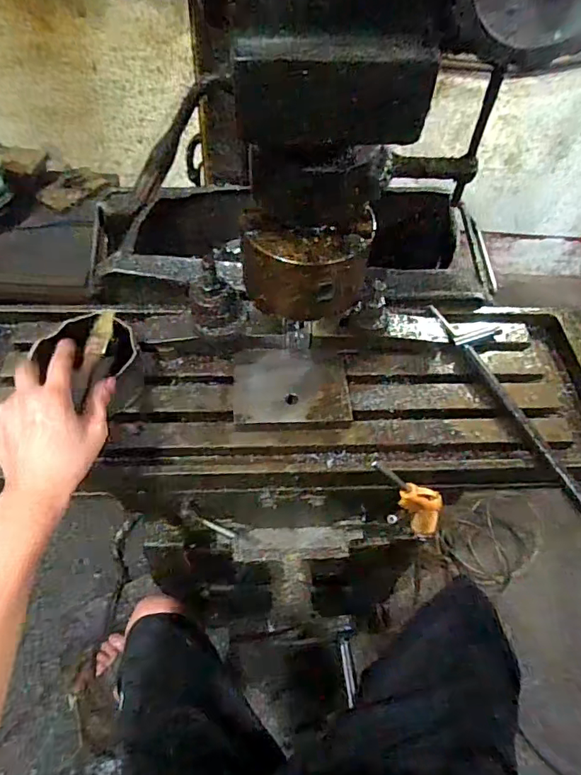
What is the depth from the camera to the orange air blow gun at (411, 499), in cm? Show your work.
Edge pixels: (379, 461), (426, 538)
Actual size parallel to the image plane ~ 9.5 cm
Size in the image = sqrt((426 - 379)**2 + (538 - 461)**2) = 90 px
Focal length ~ 490 px
Distance from the camera = focal length * actual size / size in the image = 490 * 9.5 / 90 = 51.7 cm
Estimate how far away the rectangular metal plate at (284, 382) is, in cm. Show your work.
Edge pixels: (230, 389), (348, 388)
Actual size parallel to the image plane ~ 13.2 cm
Size in the image = sqrt((348 - 230)**2 + (389 - 388)**2) = 118 px
Distance from the camera = focal length * actual size / size in the image = 490 * 13.2 / 118 = 54.8 cm
